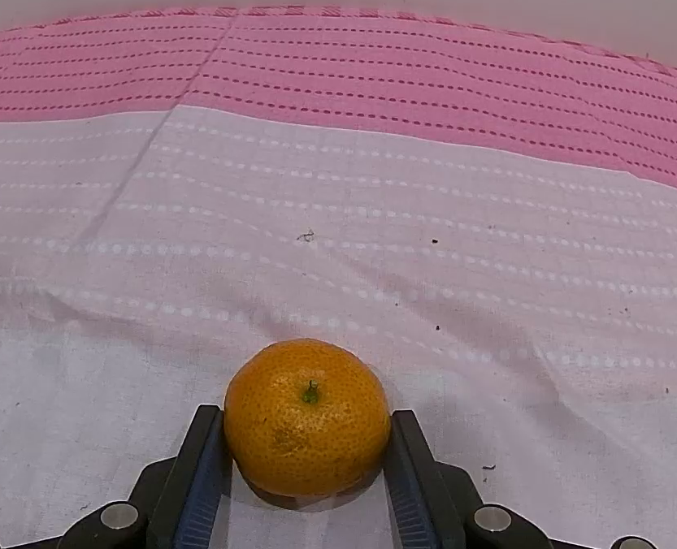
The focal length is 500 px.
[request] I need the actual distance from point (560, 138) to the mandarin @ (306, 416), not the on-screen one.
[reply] ~208 mm.
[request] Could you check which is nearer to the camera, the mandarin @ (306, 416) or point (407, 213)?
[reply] The mandarin @ (306, 416).
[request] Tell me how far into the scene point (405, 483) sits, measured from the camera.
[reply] ~92 mm.
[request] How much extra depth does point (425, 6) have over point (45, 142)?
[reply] ~110 mm.
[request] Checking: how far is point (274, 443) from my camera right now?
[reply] ~97 mm.
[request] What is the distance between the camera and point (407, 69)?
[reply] ~264 mm.
